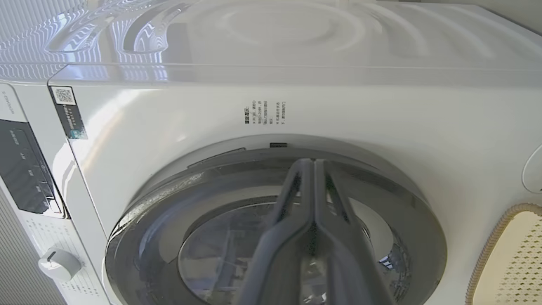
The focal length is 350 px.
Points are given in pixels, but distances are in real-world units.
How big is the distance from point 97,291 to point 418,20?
66.9 cm

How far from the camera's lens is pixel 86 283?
22.32 inches

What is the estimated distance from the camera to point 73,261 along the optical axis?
53.9cm

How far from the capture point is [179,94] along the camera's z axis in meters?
0.364

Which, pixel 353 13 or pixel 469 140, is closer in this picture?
pixel 469 140

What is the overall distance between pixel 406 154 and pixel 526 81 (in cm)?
16.1

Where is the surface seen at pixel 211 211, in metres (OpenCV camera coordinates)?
(-0.071, 0.071, 0.441)

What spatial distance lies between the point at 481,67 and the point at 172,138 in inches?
14.77

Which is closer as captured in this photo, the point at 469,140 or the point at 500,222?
the point at 469,140

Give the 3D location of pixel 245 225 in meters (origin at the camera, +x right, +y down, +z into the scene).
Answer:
(-0.032, 0.096, 0.477)

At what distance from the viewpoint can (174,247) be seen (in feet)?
1.558

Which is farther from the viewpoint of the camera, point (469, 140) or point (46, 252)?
point (46, 252)

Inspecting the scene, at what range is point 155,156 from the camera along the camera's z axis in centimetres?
40.9

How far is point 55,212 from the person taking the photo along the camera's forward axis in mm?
476

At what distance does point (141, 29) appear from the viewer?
50.1cm

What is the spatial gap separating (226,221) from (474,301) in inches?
16.12

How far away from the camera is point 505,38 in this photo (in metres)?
0.466

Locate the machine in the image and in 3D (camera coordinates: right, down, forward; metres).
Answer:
[345, 93], at (0.079, -0.062, 0.353)
